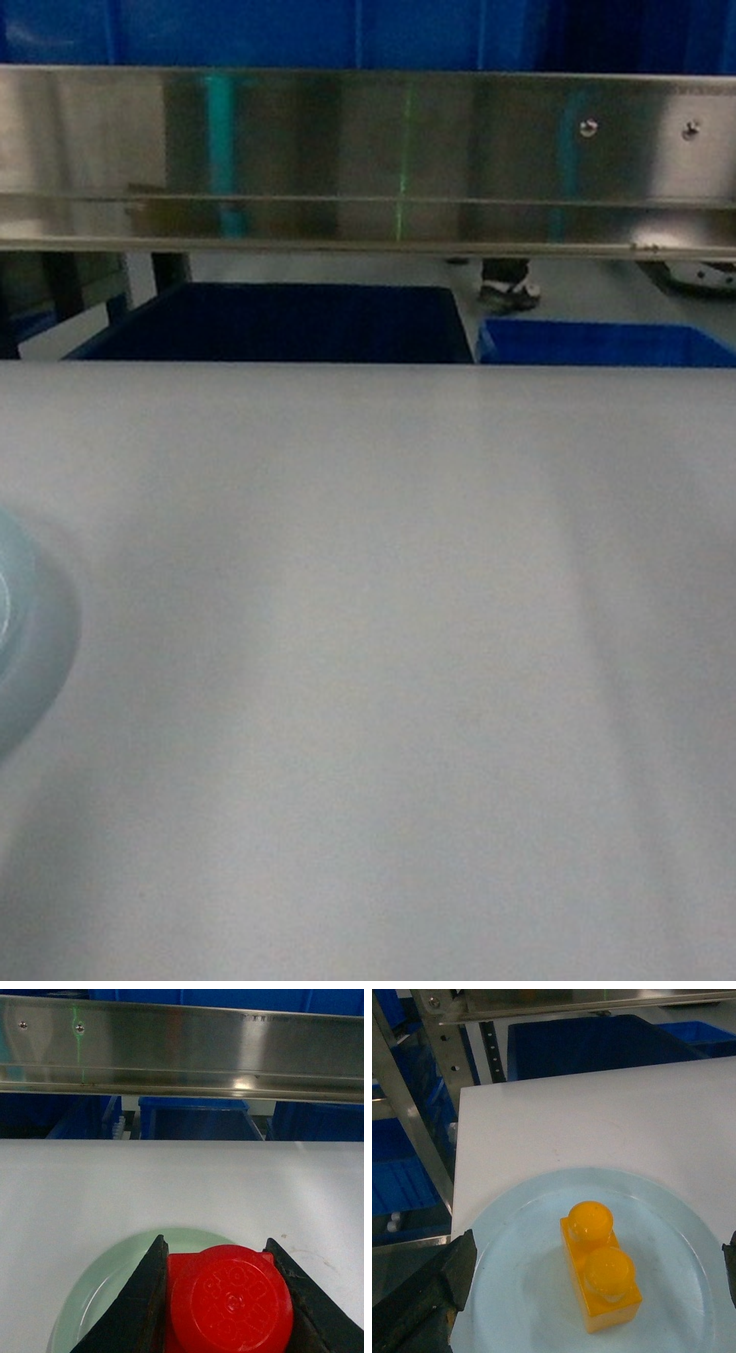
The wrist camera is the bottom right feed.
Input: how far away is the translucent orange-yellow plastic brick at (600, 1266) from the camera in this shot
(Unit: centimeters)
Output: 15.0 cm, roughly.
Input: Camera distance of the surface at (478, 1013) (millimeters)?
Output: Roughly 331 mm.
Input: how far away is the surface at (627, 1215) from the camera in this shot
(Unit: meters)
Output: I'd say 0.235 m.
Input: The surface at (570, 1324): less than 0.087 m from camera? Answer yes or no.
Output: no
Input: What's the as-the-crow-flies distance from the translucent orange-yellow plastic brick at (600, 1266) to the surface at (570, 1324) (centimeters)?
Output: It comes to 5.9 cm.
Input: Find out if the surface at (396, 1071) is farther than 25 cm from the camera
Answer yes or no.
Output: yes
